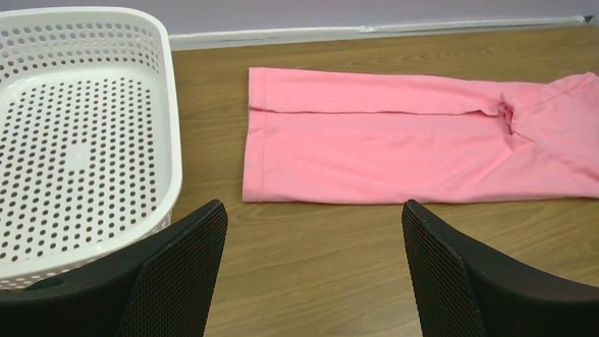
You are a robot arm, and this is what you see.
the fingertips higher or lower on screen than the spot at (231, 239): higher
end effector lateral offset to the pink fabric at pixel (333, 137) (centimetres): 1.3 right
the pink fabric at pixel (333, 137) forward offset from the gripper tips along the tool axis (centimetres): 28.0
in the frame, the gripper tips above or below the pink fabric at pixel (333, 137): below
